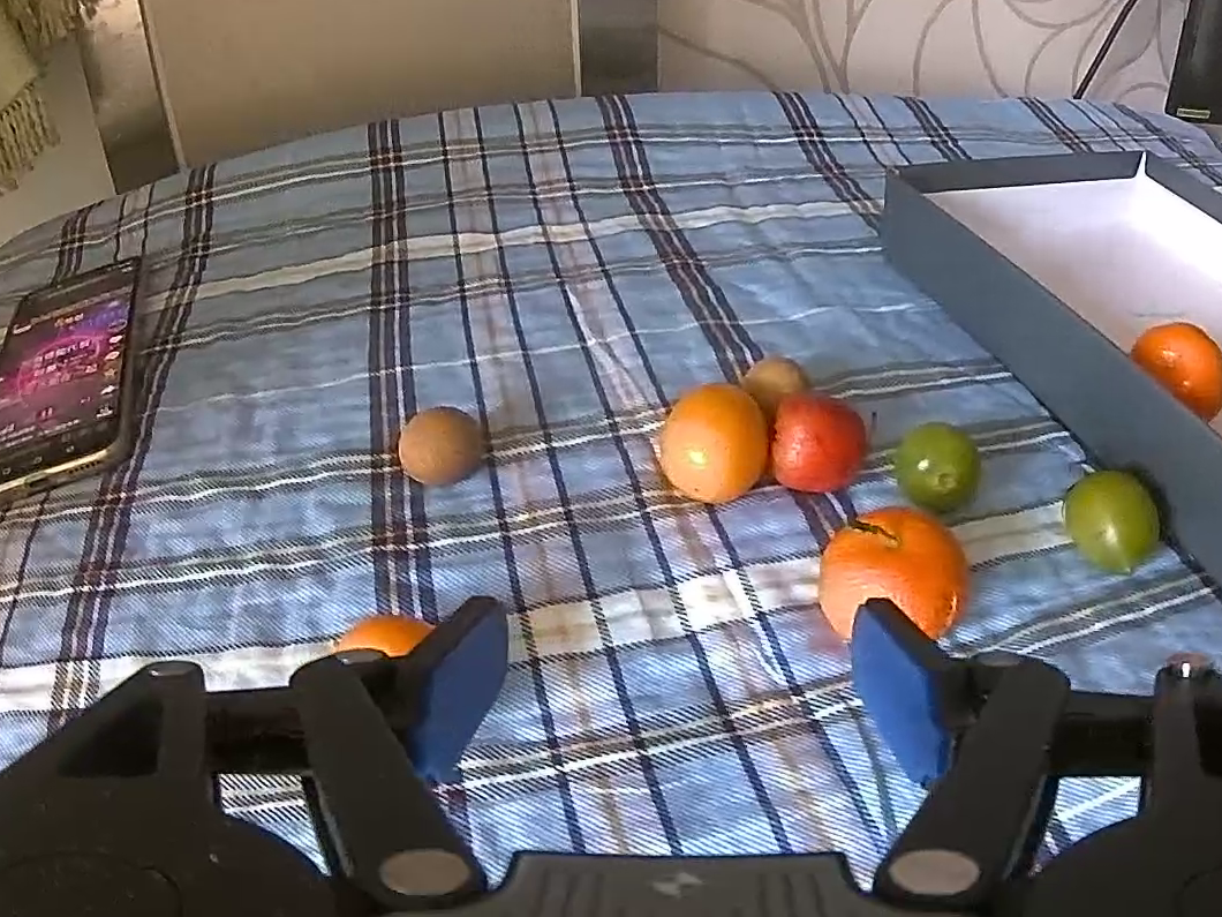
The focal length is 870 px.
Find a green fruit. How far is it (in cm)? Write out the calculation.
Location: (935, 467)
Endpoints: (895, 447), (979, 486)
Apparent size = √((979 − 895)² + (486 − 447)²) = 93 px
Real size ≈ 2.8 cm
Distance from the camera = focal length × real size / apparent size = 870 × 2.8 / 93 = 26.2 cm
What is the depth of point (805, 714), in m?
0.200
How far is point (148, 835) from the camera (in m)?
0.056
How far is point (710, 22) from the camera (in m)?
0.594
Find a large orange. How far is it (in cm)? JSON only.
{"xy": [895, 571], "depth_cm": 20.5}
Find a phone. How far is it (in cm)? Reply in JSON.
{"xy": [59, 378], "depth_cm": 29.4}
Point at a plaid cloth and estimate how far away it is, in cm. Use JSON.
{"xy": [570, 246], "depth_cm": 38.4}
